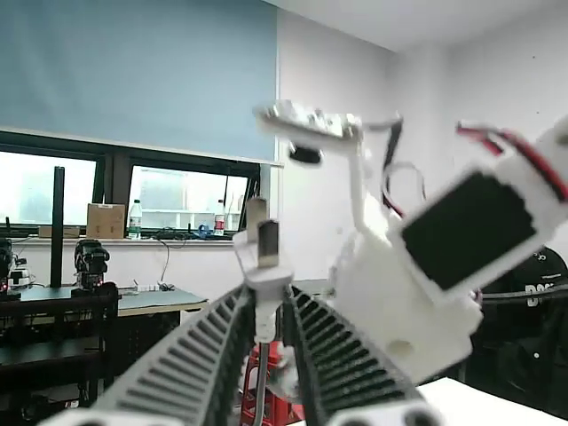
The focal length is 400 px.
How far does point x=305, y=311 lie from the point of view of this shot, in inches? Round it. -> About 5 inches.
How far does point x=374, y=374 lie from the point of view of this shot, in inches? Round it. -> About 4 inches.
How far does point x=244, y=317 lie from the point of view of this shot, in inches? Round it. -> About 4 inches.
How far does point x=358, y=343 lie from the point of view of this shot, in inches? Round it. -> About 4 inches.
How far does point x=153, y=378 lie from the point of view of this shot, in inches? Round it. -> About 3 inches.
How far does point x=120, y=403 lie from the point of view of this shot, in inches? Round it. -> About 3 inches.
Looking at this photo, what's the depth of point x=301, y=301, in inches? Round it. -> About 5 inches.
